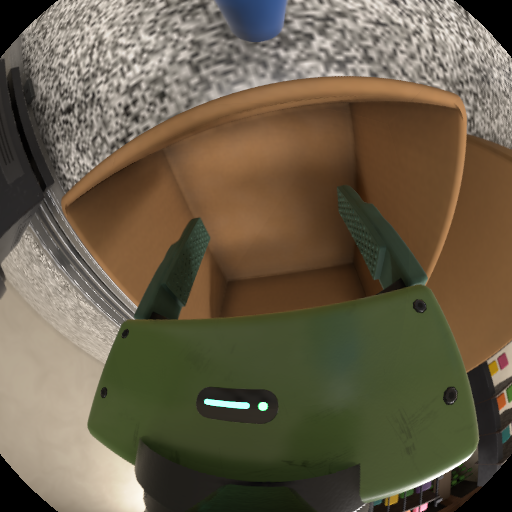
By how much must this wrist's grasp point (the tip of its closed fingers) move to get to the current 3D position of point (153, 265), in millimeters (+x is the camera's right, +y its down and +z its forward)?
(-117, 42, 42)

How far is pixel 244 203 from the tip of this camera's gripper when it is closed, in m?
0.14

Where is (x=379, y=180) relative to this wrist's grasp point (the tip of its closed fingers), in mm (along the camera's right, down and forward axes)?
(117, -45, 20)

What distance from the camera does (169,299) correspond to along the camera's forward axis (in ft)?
0.33

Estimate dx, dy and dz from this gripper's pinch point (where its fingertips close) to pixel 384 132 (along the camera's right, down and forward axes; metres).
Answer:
(0.103, -0.076, -0.022)

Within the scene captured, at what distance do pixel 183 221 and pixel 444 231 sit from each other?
28.3 centimetres

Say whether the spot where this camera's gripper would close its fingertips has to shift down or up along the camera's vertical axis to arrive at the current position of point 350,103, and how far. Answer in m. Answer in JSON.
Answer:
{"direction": "up", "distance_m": 0.146}

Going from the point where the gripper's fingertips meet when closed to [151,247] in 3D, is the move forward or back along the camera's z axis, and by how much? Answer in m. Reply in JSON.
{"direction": "forward", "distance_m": 0.043}

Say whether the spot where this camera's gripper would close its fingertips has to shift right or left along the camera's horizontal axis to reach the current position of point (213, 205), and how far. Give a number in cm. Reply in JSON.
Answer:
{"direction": "left", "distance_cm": 7.2}

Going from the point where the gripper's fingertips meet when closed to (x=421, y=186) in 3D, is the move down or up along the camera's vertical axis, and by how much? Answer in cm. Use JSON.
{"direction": "up", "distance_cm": 1.7}

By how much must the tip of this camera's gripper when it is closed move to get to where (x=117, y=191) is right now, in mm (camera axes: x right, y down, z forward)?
(-137, -27, -1)

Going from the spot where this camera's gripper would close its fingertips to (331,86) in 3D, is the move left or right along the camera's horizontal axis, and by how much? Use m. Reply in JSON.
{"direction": "right", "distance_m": 0.018}

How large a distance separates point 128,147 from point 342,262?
0.35 m

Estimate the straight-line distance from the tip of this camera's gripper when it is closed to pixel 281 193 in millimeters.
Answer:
128

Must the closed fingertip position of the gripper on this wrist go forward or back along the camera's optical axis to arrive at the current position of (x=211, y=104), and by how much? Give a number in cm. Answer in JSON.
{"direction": "back", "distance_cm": 8.5}

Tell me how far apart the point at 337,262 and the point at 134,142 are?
0.34m

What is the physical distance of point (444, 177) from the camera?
0.07 metres

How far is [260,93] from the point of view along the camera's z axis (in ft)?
0.18

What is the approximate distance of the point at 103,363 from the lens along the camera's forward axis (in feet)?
5.91

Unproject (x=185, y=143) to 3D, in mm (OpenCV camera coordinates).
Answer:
(-92, -146, 213)
